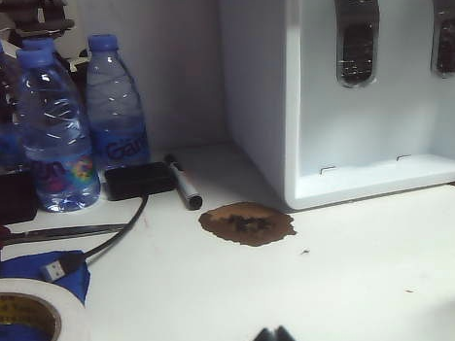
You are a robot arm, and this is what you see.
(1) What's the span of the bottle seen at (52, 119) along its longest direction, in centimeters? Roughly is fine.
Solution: 16 centimeters, roughly.
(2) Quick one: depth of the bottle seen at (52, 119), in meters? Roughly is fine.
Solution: The camera is 0.45 meters from the bottle seen at (52, 119).
